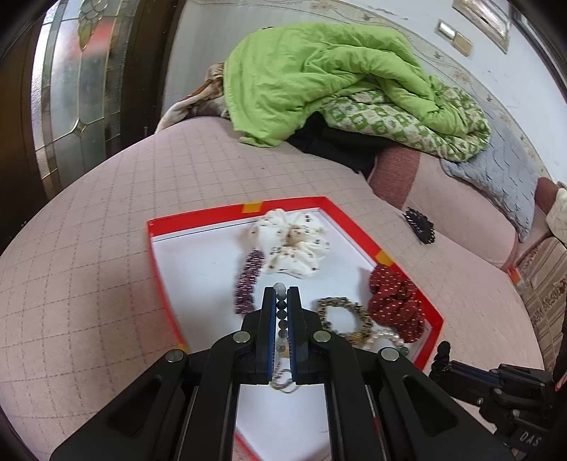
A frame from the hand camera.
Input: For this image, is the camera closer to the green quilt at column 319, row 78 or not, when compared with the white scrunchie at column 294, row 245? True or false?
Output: False.
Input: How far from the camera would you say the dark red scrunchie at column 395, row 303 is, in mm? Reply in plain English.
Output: Close to 211 millimeters.
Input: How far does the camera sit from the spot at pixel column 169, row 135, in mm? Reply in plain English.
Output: Looks like 395 millimeters.
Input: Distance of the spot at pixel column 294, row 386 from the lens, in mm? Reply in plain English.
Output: The camera is 142 millimeters from the spot at pixel column 294, row 386.
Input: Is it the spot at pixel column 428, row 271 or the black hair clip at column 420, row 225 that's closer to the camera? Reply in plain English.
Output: It looks like the spot at pixel column 428, row 271 is nearer.
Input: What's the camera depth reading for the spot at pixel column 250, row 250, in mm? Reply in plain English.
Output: The depth is 235 millimeters.
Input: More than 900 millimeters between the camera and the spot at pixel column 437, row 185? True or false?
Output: False.
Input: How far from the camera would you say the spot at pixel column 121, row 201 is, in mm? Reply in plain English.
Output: 229 millimeters.
